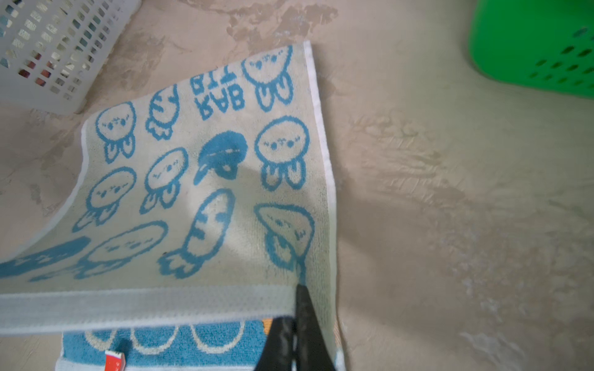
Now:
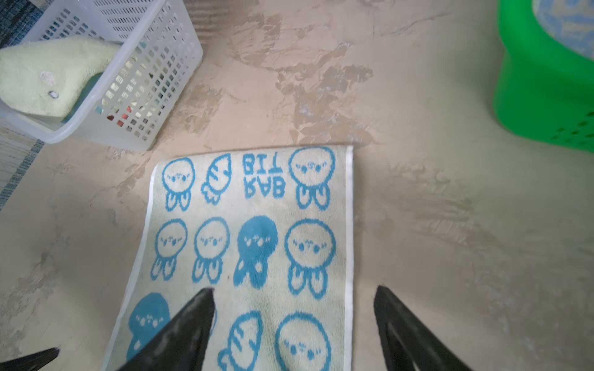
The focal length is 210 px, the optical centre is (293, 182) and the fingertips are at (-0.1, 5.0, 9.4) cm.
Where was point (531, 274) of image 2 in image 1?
[499, 231]
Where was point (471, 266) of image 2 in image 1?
[436, 227]
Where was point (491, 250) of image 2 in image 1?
[458, 208]
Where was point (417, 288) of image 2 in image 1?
[379, 254]
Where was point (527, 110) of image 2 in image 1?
[503, 41]
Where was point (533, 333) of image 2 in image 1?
[497, 293]
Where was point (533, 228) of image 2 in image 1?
[503, 182]
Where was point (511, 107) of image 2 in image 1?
[486, 41]
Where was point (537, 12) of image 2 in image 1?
out of view
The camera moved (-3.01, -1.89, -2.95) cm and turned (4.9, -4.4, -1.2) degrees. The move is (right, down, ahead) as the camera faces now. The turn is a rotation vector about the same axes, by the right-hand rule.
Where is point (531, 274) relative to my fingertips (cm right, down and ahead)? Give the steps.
In image 1: (499, 231)
Lens distortion: small, but non-square pixels can throw off triangulation
Estimated depth: about 15.3 cm
Right of the camera: about 17.5 cm
Down from the camera: about 6.3 cm
From the fingertips = (right, down, depth) - fingertips = (17.5, 6.3, 15.3) - (-0.1, 5.0, 9.4) = (17.6, 1.3, 5.9) cm
Would the fingertips close on that exact spot? no
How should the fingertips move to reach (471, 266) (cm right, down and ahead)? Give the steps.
In image 1: (436, 227)
Lens distortion: small, but non-square pixels can throw off triangulation
Estimated depth: about 16.5 cm
Right of the camera: about 14.0 cm
Down from the camera: about 6.2 cm
From the fingertips = (right, down, depth) - fingertips = (14.0, 6.2, 16.5) - (-0.1, 5.0, 9.4) = (14.1, 1.2, 7.1) cm
Would the fingertips close on that exact spot? no
